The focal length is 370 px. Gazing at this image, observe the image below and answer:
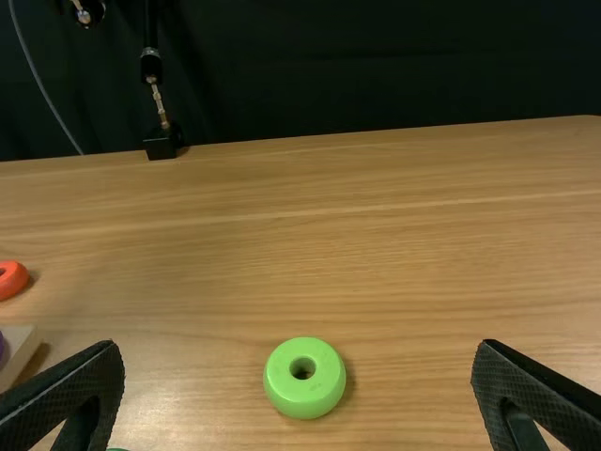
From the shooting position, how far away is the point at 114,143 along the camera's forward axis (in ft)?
2.450

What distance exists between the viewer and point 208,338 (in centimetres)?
28.6

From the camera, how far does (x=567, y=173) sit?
0.441 m

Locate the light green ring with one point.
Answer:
(306,389)

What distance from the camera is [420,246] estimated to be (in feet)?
1.161

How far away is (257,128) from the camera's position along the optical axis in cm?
71.6

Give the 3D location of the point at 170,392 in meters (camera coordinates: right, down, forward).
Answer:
(-0.086, 0.115, 0.252)

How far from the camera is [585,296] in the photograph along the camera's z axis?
0.941ft

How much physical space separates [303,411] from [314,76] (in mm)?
584

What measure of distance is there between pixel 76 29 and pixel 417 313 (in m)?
0.719

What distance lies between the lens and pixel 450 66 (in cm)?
62.9

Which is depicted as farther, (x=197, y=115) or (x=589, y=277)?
(x=197, y=115)

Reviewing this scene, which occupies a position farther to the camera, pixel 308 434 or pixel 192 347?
pixel 192 347

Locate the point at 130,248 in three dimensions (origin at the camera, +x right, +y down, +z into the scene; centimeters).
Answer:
(-17.8, 2.3, 39.4)

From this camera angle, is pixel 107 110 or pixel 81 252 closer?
pixel 81 252

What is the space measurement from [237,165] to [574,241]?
415mm

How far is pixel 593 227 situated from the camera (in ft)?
1.161

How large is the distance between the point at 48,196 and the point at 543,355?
1.970ft
